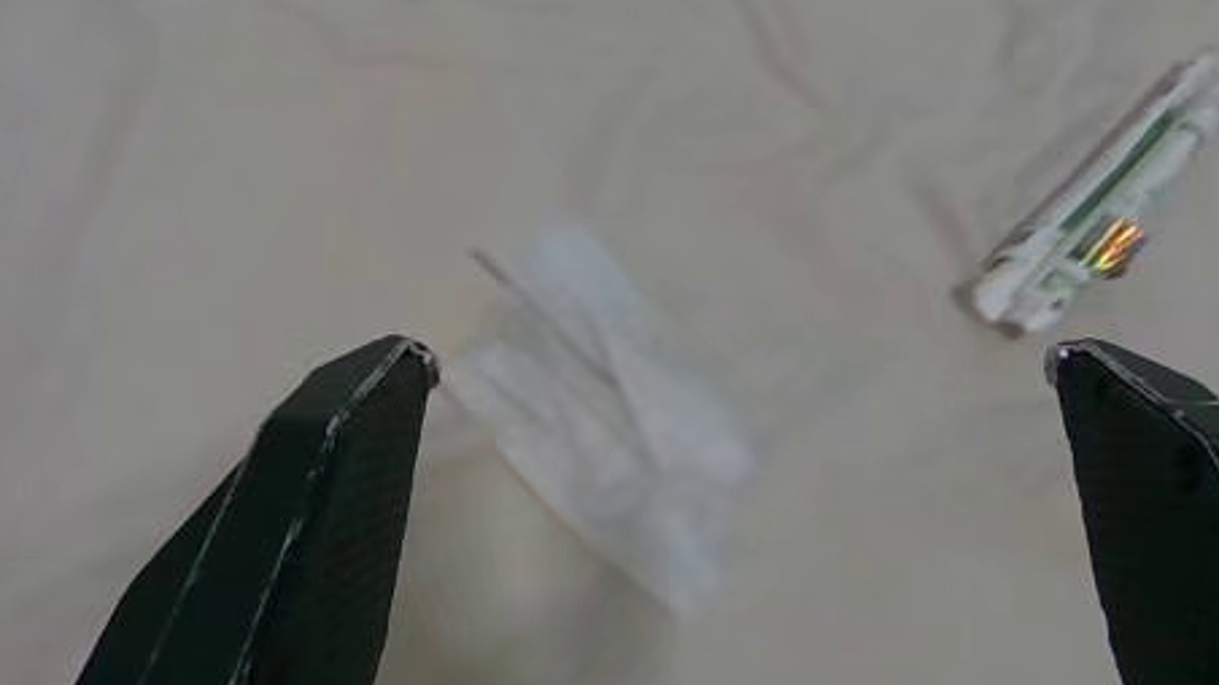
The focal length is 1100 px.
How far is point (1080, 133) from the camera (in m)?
0.402
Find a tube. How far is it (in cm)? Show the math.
Location: (1109, 190)
Opposite edges: (1082, 160), (1145, 222)
Apparent size = sqrt((1145 - 1082)^2 + (222 - 160)^2) = 88 px
Actual size ≈ 3.1 cm
Distance = focal length * actual size / apparent size = 1100 * 3.1 / 88 = 38.8 cm
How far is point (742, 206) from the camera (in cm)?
38.3
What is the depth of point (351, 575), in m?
0.085
